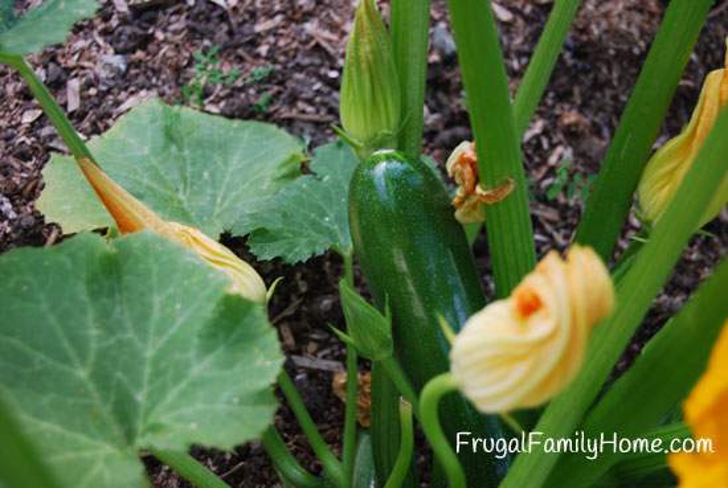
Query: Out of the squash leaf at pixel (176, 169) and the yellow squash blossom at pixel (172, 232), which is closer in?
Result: The yellow squash blossom is closest.
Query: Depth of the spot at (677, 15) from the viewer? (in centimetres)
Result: I'd say 74.6 centimetres.
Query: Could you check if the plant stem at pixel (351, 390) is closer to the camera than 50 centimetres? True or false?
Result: false
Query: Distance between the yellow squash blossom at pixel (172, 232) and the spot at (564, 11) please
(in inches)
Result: roughly 9.8 inches
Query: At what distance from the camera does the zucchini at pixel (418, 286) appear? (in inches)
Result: Roughly 30.7 inches from the viewpoint.
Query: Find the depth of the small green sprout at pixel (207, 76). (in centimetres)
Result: Roughly 107.4 centimetres.
